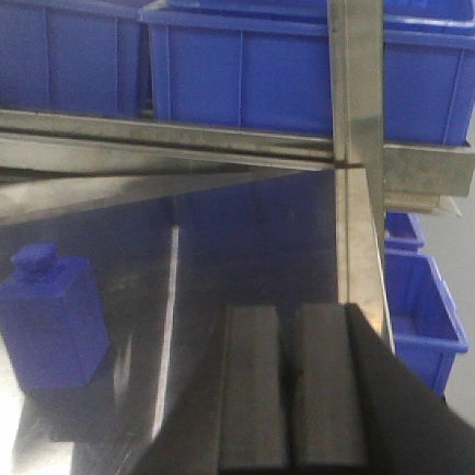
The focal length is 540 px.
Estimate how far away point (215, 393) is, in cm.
8.6
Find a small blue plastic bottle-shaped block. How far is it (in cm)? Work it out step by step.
Position in the image: (46, 305)
Endpoints: (31, 244), (66, 386)
Span in the image = √((66 - 31)² + (386 - 244)²) = 146 px
Physical span ≈ 9.2 cm
Depth = focal length × physical span / span in the image = 540 × 9.2 / 146 = 34.0 cm
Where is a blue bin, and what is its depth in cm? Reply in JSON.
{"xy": [34, 43], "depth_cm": 78.3}
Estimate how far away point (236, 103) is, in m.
0.758
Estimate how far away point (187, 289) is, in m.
0.444
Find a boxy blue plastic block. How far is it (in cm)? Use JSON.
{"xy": [414, 284], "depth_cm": 128.4}
